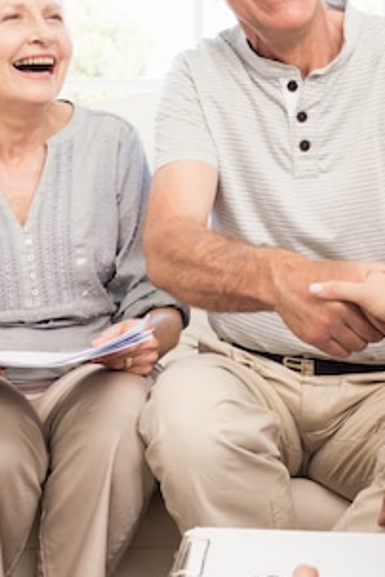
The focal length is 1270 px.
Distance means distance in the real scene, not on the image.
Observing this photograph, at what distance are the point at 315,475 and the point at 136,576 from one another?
0.34m

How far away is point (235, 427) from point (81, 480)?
0.88 ft

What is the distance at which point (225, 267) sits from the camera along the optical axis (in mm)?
1842

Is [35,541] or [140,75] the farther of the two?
[140,75]

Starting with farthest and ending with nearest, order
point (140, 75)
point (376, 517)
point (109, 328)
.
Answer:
point (140, 75) > point (109, 328) > point (376, 517)

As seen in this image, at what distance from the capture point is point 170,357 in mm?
2441

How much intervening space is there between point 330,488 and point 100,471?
36 cm

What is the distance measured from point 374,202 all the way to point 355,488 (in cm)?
44

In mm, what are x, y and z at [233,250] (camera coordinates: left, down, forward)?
(-60, -56, 1857)

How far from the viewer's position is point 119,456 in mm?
1911

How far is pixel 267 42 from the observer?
2068mm

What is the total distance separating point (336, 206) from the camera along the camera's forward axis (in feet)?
6.56

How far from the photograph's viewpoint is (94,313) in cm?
214

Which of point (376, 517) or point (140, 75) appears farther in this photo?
point (140, 75)

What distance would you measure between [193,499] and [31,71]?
0.82 meters

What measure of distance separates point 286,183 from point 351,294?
50 centimetres

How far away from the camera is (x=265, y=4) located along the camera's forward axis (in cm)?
202

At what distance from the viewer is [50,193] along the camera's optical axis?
2174mm

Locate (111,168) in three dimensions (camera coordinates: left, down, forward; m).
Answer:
(0.14, -0.21, 2.21)

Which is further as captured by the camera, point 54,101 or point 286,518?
point 54,101

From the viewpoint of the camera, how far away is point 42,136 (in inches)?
88.3

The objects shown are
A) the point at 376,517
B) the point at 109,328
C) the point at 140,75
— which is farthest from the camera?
the point at 140,75

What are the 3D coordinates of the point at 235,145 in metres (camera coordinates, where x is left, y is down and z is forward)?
(-0.07, -0.23, 2.06)
